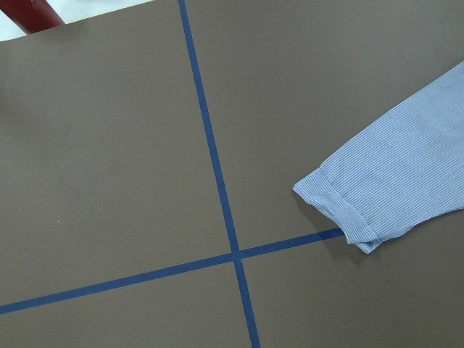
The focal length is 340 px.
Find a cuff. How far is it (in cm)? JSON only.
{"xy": [315, 188], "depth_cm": 41.3}
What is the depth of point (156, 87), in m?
0.477
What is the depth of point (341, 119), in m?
0.439
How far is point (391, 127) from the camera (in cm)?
42.7
